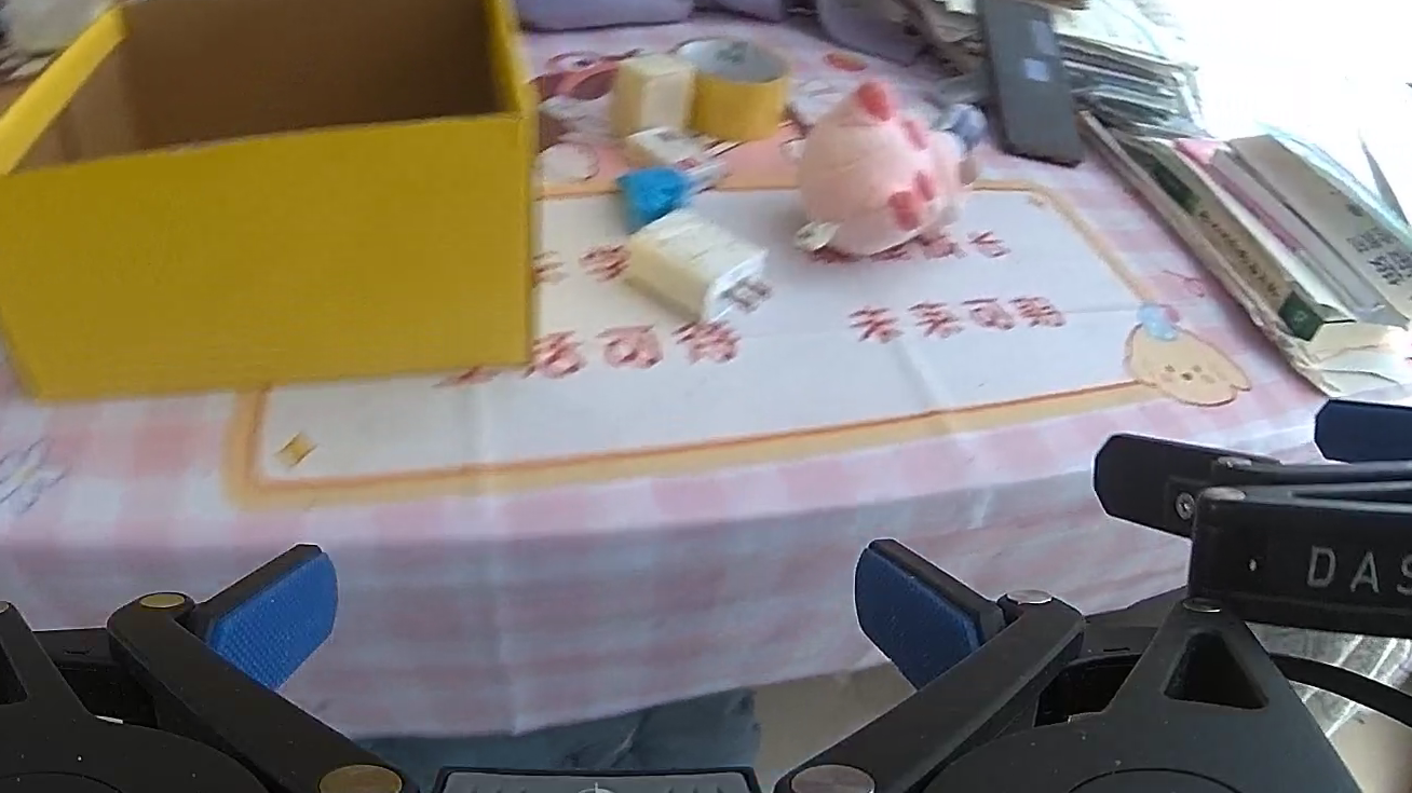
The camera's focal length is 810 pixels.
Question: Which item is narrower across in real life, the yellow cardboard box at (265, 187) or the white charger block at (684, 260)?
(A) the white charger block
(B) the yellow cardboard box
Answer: A

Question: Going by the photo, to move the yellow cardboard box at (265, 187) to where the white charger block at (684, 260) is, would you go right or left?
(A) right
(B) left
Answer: A

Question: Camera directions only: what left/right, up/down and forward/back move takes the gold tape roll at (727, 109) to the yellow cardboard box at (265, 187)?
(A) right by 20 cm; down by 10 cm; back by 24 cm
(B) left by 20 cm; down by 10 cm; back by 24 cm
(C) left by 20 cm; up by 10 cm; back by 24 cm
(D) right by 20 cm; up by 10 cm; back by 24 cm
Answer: B

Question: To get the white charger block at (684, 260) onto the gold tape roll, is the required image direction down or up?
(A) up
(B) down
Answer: A

